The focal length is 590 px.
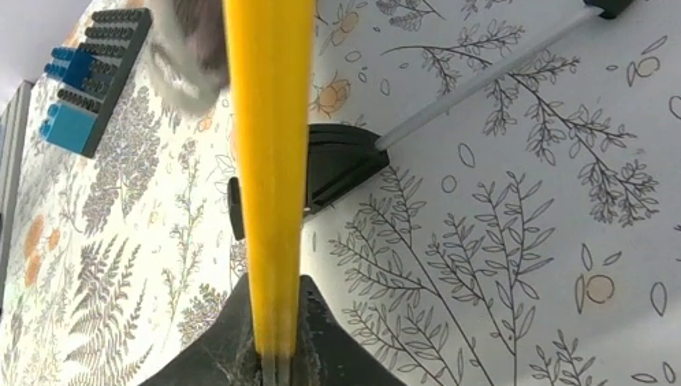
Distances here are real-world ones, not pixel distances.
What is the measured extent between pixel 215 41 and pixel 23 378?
32.8 cm

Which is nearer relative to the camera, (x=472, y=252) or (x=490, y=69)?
(x=472, y=252)

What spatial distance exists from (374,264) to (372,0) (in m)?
0.126

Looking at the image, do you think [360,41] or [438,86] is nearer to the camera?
[438,86]

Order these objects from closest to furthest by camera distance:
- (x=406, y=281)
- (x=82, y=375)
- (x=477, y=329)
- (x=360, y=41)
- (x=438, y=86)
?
1. (x=477, y=329)
2. (x=406, y=281)
3. (x=438, y=86)
4. (x=360, y=41)
5. (x=82, y=375)

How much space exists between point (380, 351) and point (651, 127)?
0.105m

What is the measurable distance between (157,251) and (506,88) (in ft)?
0.707

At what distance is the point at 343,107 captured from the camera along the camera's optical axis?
0.261 metres

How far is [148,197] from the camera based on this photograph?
1.188 feet

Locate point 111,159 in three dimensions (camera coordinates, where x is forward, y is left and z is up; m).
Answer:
(0.427, 0.171, 0.025)

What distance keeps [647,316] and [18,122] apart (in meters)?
0.688

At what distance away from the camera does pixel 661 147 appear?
0.165 meters

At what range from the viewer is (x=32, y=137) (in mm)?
609

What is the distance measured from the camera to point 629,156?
170 millimetres

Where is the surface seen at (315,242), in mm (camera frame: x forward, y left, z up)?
(243, 11, -21)

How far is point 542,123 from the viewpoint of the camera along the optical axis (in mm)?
192

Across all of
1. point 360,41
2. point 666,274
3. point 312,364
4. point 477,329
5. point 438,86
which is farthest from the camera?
point 360,41

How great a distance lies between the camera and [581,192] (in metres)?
0.175

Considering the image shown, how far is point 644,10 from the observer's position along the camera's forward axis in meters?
0.182

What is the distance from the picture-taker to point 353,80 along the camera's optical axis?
263mm

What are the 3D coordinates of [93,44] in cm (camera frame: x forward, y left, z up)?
(51.0, 22.0, 13.2)
